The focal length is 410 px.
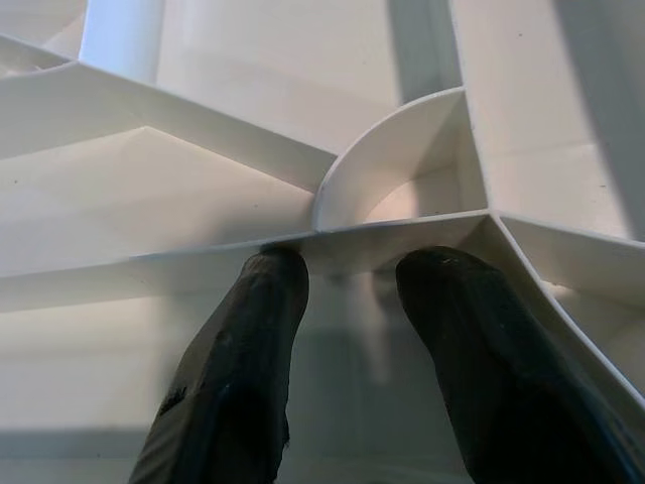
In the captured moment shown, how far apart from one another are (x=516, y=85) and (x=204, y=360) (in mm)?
112

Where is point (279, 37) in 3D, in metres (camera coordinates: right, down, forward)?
(-0.017, -0.073, 0.145)

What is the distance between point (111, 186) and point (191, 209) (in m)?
0.04

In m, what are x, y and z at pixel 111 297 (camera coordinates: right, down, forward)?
(-0.068, 0.018, 0.129)

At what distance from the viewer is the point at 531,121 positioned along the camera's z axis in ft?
0.37

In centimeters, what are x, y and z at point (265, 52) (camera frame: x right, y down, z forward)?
(-2.2, -6.7, 14.6)

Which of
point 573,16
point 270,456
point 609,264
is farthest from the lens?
point 573,16

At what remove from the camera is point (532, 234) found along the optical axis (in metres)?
0.09

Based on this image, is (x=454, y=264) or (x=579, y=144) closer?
(x=454, y=264)

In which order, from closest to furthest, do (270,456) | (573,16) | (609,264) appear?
(270,456) → (609,264) → (573,16)

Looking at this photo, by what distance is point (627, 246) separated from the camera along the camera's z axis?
0.264 feet

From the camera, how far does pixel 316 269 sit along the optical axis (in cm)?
11.0

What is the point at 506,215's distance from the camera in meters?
0.09

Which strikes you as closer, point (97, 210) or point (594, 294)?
point (594, 294)

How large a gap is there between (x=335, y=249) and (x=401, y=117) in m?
0.04

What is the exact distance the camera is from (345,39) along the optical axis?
136 millimetres

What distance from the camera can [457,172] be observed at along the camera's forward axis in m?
0.11

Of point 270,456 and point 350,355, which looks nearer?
point 270,456

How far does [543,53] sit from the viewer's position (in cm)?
11.9

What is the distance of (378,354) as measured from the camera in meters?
0.10

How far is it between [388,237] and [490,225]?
0.87 inches

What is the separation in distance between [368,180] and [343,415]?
5.9 cm

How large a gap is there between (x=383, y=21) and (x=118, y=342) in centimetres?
13.2
